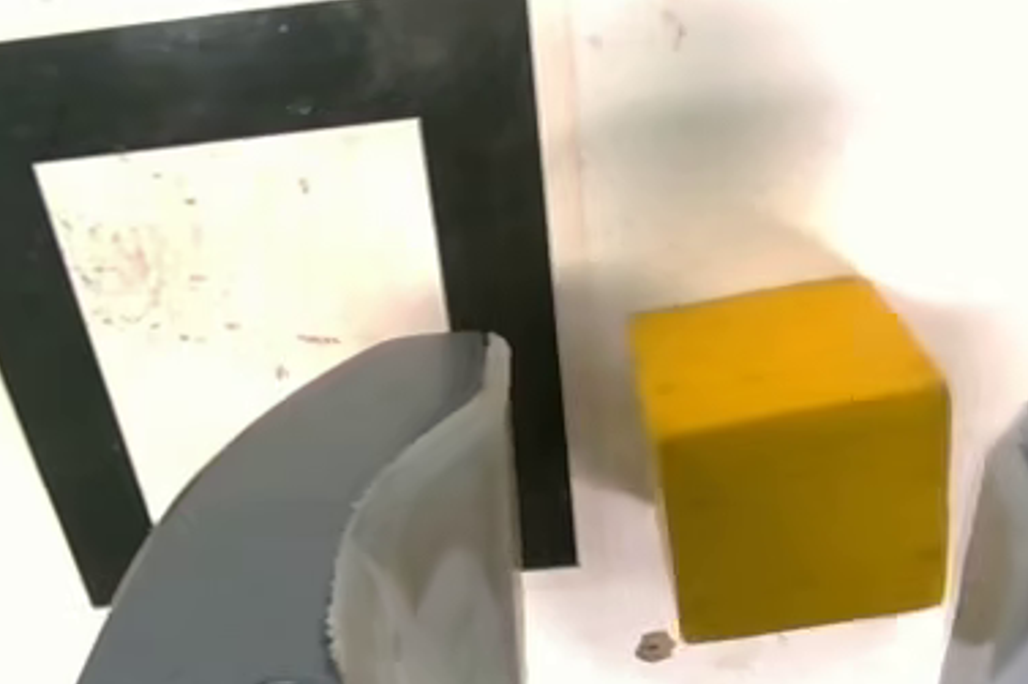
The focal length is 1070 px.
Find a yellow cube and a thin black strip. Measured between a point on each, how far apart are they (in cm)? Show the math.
Yellow cube: at (792, 401), depth ≈ 14.6 cm
Thin black strip: at (434, 55), depth ≈ 15.7 cm
Gap across the image ≈ 7.2 cm
Depth gap = 15.7 - 14.6 = 1.1 cm
Total distance = √(gap across the image² + depth gap²) = √(7.2² + 1.1²) = 7.3 cm
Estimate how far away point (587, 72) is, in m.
0.159
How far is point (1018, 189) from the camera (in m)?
0.167
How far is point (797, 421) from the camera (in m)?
0.145
